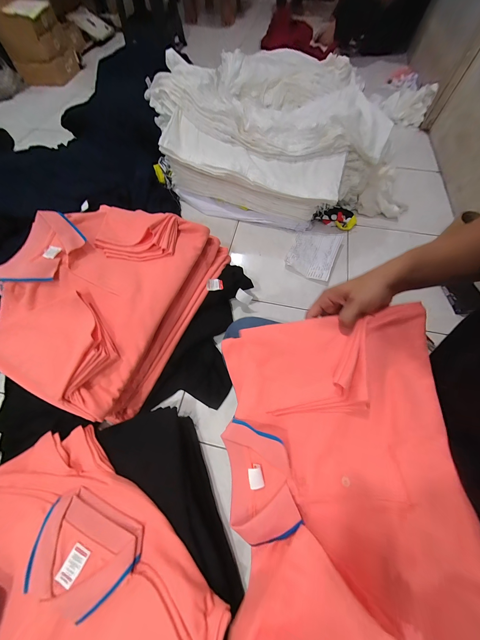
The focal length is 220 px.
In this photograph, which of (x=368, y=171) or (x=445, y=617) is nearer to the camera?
(x=445, y=617)

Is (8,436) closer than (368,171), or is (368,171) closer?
(8,436)

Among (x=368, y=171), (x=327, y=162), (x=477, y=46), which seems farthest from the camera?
(x=477, y=46)

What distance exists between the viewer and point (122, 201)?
0.76 meters

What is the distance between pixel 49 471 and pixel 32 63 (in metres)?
2.02

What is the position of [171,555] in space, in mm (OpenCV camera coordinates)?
(-117, 400, 380)

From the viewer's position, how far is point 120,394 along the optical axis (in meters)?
0.47

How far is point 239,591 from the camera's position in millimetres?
393

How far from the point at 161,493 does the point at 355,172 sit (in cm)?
103.5

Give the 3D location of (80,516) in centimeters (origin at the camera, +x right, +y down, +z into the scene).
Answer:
(-28.2, 34.9, 39.7)

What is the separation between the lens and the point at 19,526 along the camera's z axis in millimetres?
395

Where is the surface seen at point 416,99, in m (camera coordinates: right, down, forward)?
(0.980, -1.224, 1.242)

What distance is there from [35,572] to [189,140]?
1050mm

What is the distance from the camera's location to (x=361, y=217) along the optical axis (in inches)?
32.69

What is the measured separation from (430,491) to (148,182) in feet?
3.37

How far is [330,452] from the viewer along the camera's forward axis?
345mm

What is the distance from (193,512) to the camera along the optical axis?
0.43 m

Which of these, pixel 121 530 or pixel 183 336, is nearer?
pixel 121 530

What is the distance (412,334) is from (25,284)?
0.71m

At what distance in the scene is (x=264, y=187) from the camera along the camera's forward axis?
0.69 m

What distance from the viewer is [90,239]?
534 mm

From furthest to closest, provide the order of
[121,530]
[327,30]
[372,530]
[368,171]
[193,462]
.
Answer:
1. [327,30]
2. [368,171]
3. [193,462]
4. [121,530]
5. [372,530]

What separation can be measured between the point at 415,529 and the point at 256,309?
1.693 feet
